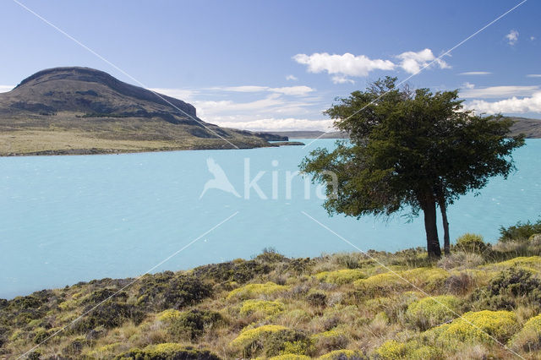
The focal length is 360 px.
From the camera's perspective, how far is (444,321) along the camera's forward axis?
609 cm

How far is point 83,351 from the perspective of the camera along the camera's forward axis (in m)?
7.39

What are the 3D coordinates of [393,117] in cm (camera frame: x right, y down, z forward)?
(430, -217, 1266)

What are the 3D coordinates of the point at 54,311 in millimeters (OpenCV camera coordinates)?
(-7153, 4353, 12000)

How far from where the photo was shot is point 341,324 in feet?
22.7

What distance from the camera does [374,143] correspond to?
1254cm

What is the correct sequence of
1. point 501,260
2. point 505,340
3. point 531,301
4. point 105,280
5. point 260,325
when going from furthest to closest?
point 105,280, point 501,260, point 260,325, point 531,301, point 505,340

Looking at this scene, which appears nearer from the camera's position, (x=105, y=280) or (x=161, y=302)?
(x=161, y=302)

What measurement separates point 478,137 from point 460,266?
4.62m

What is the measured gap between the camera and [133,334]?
832 cm

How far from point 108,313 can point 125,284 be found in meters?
5.35

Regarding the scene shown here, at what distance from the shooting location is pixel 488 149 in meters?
12.3

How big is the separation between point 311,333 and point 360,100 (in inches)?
399

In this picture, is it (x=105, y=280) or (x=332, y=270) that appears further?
(x=105, y=280)

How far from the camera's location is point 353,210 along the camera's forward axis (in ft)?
45.6

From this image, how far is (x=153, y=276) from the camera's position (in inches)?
611

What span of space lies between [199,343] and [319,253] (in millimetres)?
17975

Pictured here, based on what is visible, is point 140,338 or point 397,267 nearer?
point 140,338

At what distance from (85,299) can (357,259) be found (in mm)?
10517

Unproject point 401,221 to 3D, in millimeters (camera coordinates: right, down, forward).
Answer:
(12640, 4024, 34844)

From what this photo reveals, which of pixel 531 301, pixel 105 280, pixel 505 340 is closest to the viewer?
pixel 505 340

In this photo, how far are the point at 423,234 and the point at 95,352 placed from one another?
28.1m

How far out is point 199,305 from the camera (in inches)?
420
